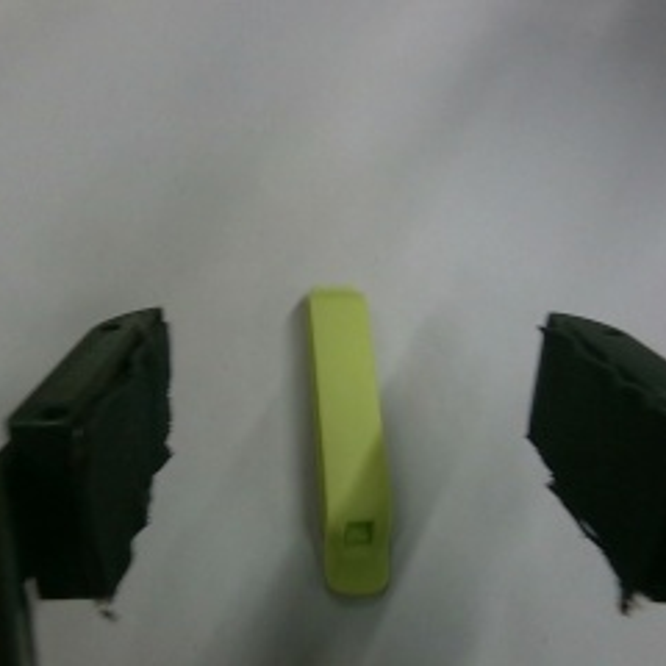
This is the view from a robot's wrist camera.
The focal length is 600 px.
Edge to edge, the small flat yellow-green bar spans 0.5 in.
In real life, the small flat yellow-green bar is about 2.6 in long.
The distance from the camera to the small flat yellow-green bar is 4.8 in.
